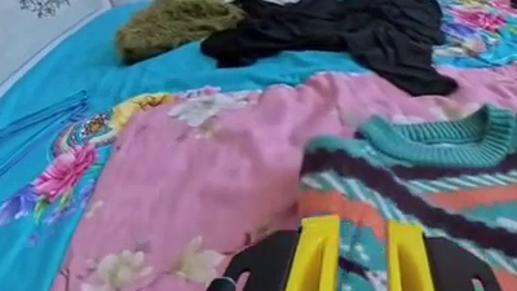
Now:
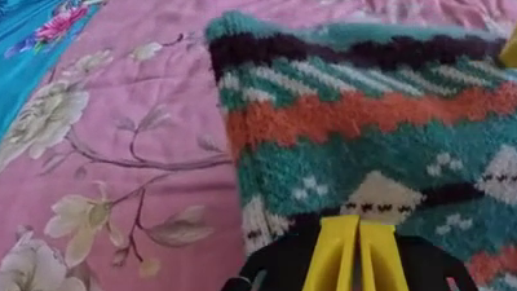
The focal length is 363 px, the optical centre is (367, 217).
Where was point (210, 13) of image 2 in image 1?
[278, 189]
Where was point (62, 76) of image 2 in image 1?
out of view
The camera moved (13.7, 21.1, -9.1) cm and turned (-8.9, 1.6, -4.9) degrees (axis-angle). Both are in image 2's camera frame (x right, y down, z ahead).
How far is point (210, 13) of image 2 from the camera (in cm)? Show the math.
In image 1: (278, 189)
Lens distortion: too large to triangulate
Estimated depth ≈ 47.9 cm
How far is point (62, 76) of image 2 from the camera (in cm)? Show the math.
In image 1: out of view, so can't triangulate
Estimated depth ≈ 39.7 cm
